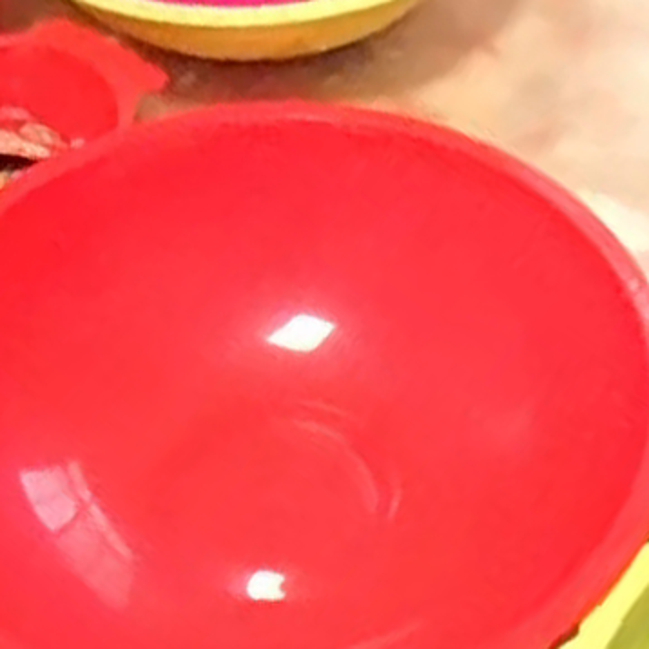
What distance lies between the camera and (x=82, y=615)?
0.395 m

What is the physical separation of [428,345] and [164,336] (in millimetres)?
97

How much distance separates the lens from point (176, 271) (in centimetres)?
50.8

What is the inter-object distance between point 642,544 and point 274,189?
18.5 cm

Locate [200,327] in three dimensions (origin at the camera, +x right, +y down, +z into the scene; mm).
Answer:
(-45, 1, 512)

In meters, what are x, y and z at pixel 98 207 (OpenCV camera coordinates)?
(-0.079, -0.041, 0.500)

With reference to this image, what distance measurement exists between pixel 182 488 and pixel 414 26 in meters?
0.292

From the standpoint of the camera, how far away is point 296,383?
514 millimetres

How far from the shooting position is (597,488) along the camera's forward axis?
42.0 centimetres

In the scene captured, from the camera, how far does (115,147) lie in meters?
0.507

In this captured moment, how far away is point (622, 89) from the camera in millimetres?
663

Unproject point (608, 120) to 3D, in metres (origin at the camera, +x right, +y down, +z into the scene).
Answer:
(0.128, -0.092, 0.648)

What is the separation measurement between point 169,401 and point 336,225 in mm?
87

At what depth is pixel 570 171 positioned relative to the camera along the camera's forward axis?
62.1 centimetres

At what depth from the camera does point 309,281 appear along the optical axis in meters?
0.506

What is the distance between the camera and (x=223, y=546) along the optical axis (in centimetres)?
50.4
